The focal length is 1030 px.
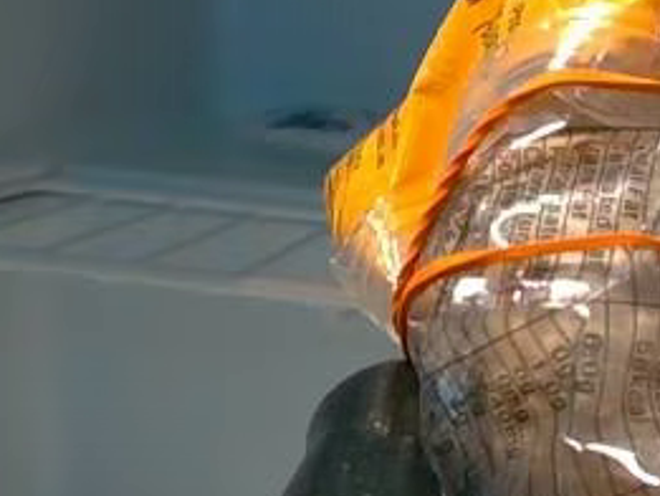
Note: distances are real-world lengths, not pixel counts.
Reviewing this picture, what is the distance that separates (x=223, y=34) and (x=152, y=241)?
0.204 metres

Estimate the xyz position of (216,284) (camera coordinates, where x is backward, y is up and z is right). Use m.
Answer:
(-0.300, -0.011, -0.031)

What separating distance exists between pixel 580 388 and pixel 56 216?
0.304 meters

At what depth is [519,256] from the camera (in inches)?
2.80

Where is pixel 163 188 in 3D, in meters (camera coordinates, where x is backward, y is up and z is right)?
(-0.376, 0.020, -0.057)

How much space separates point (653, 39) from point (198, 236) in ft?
0.861

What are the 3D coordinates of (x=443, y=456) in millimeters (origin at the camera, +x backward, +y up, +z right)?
(-71, -15, 8)

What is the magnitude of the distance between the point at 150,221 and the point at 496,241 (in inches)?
11.06

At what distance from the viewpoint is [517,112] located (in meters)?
0.080

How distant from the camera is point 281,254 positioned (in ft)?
1.038

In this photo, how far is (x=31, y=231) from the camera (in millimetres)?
335

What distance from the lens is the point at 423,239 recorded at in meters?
0.082

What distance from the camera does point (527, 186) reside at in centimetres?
7.5

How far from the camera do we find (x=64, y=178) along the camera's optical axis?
0.387 m

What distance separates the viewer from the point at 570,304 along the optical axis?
67mm

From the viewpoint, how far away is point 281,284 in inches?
11.71
